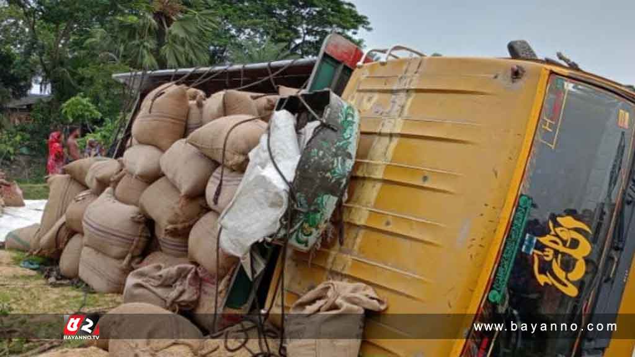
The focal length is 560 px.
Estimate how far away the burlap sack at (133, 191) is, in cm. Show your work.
Edge pixels: (136, 177), (122, 202)
Physical span ≈ 20.1 cm
Span in the image = √((136 - 122)² + (202 - 177)²) = 29 px
Distance = focal length × physical span / span in the image = 560 × 20.1 / 29 = 388.1 cm
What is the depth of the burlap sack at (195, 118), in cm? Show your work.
Edge pixels: (204, 97), (187, 135)
Physical span ≈ 29.7 cm
Span in the image = √((204 - 187)² + (135 - 97)²) = 42 px
Distance = focal length × physical span / span in the image = 560 × 29.7 / 42 = 396.0 cm
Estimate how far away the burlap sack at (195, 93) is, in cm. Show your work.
Edge pixels: (187, 93), (206, 94)
Physical span ≈ 15.0 cm
Span in the image = √((206 - 187)² + (94 - 93)²) = 19 px
Distance = focal length × physical span / span in the image = 560 × 15.0 / 19 = 442.1 cm
